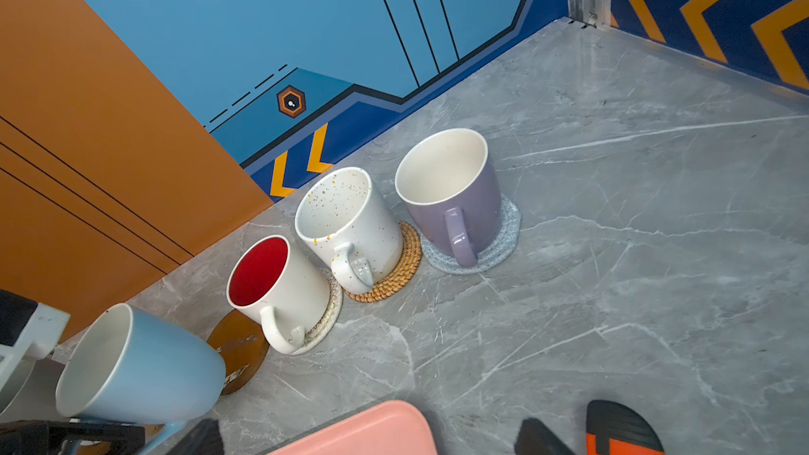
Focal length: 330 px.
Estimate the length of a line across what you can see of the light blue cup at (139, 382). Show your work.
Actual size ≈ 11.8 cm
Edge pixels: (81, 340), (190, 419)
Apparent size = √((190 − 81)² + (419 − 340)²) = 135 px
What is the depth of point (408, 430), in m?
0.27
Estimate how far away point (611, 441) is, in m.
0.19
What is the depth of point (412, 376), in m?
0.30
